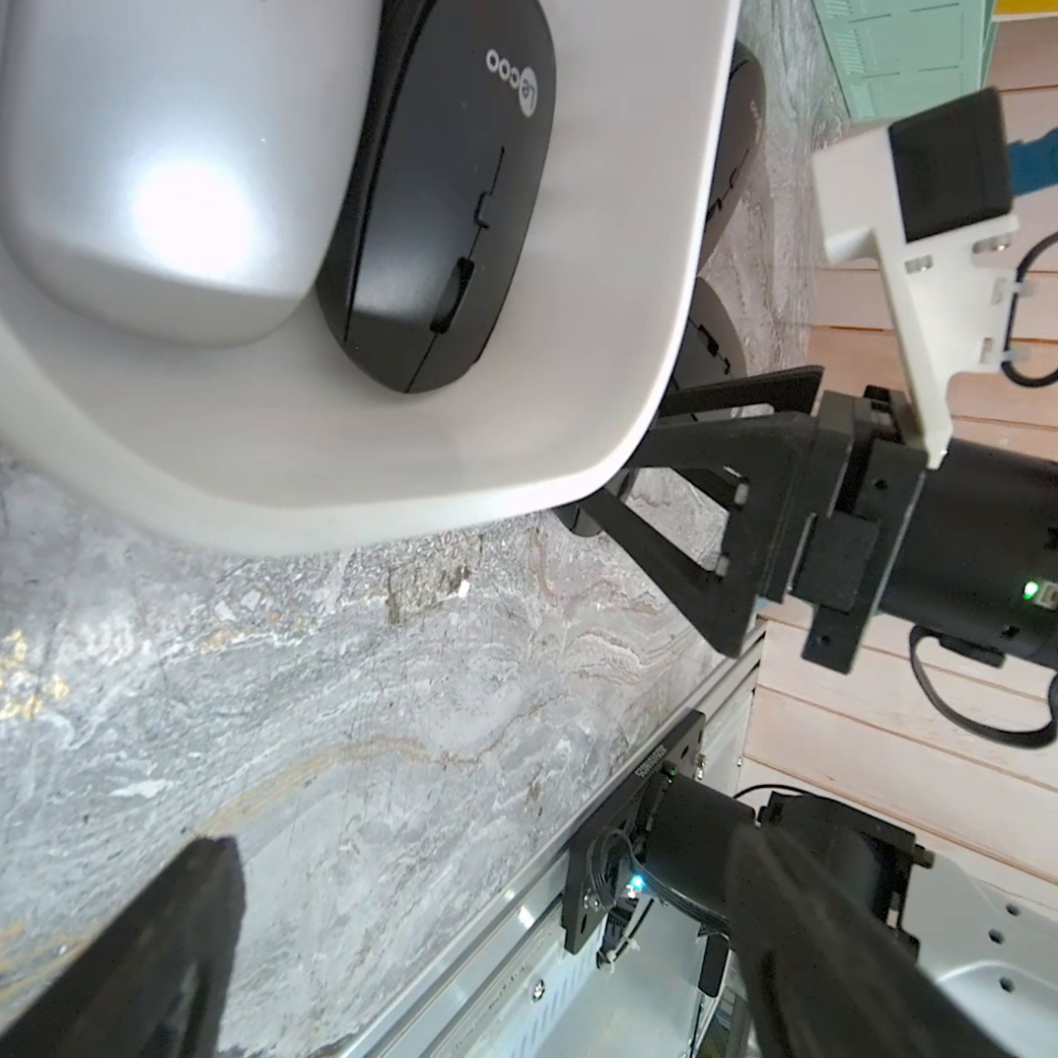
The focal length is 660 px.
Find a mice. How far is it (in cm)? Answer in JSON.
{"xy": [196, 8], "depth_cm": 9.3}
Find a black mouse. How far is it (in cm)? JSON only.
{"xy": [458, 118], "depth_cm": 13.4}
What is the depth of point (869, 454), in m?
0.181
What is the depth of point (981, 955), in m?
0.310
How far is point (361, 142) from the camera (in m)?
0.125
